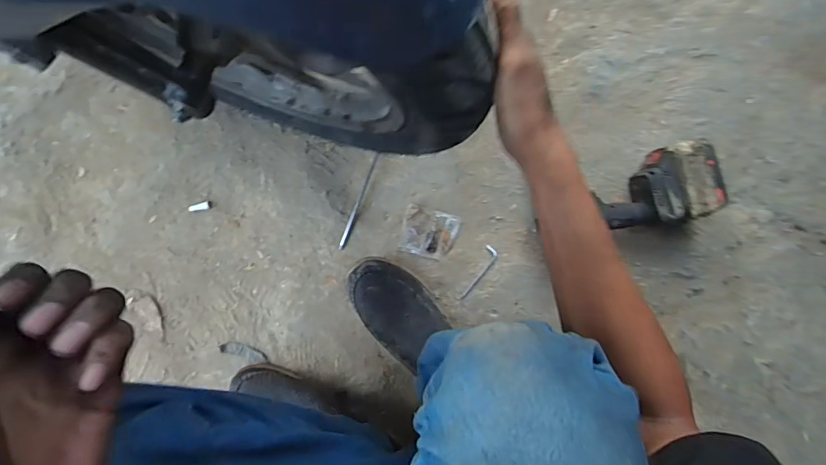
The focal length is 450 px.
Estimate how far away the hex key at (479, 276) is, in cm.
70.8
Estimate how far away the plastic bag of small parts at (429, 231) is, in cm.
70.0
